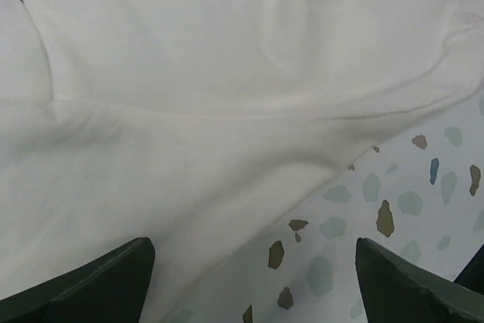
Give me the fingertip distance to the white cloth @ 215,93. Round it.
It's 0.07 m.

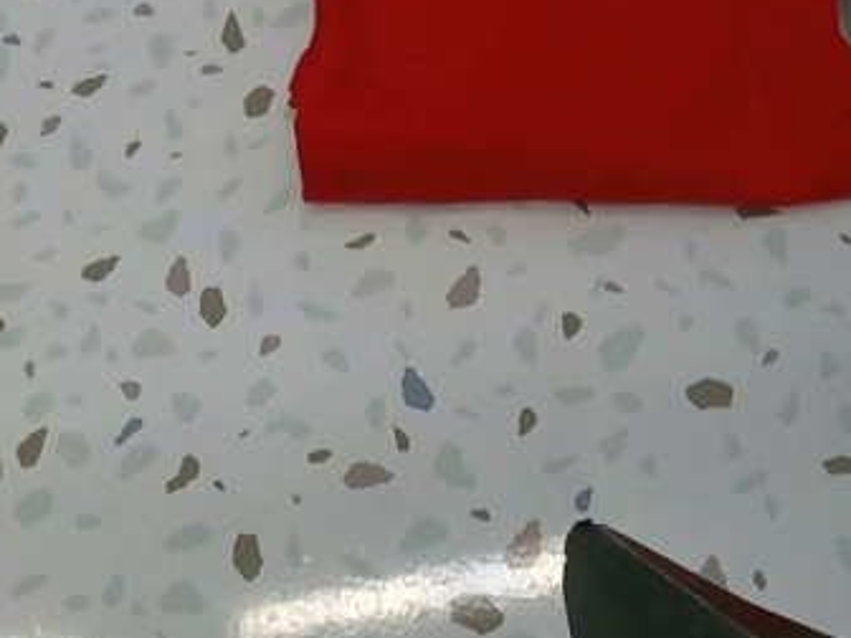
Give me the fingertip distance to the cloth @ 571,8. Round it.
It's 0.39 m.

